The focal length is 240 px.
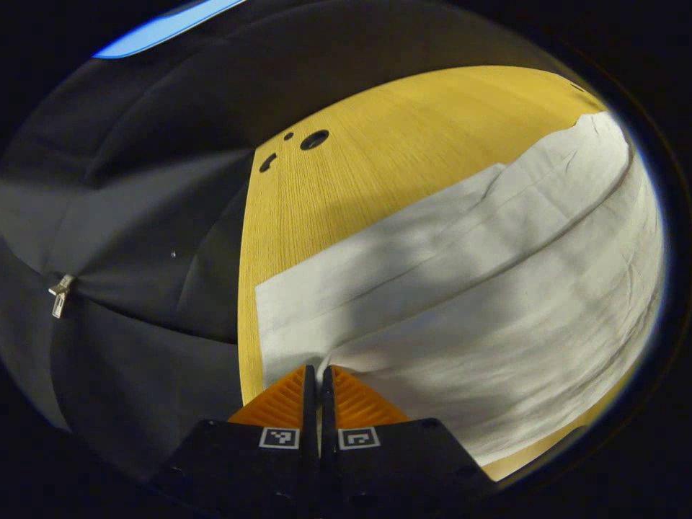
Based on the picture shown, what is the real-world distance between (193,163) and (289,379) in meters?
0.517

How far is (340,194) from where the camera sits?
233mm

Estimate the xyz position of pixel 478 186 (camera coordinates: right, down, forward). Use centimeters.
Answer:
(10.5, -6.4, 15.0)

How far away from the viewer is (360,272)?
16.8 centimetres

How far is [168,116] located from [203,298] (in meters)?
0.461

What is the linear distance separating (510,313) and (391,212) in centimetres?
13.0

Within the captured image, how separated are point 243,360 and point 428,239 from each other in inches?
7.91

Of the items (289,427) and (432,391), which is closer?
(289,427)

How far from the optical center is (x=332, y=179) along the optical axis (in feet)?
0.829

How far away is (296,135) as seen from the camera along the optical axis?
1.236ft

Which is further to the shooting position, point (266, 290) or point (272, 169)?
point (272, 169)

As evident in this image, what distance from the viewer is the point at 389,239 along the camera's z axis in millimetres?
168

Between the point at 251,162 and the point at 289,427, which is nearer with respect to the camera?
the point at 289,427

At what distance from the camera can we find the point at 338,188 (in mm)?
240

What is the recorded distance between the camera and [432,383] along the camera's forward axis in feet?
0.356

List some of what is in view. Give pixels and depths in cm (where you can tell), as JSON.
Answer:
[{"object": "yellow wooden table", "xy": [363, 151], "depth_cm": 25.5}, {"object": "metal clip", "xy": [60, 294]}]

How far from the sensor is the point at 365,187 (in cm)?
22.2

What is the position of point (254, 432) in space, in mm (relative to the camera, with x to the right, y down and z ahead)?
(-31, 72, 57)
